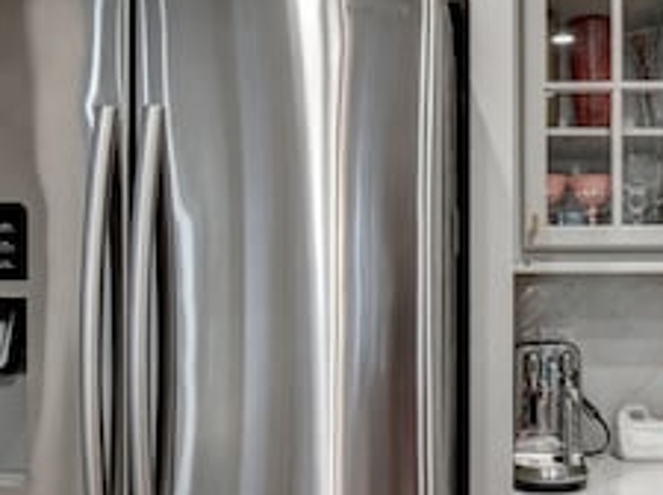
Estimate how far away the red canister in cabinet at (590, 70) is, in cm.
206.2
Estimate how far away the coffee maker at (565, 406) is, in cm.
199.0
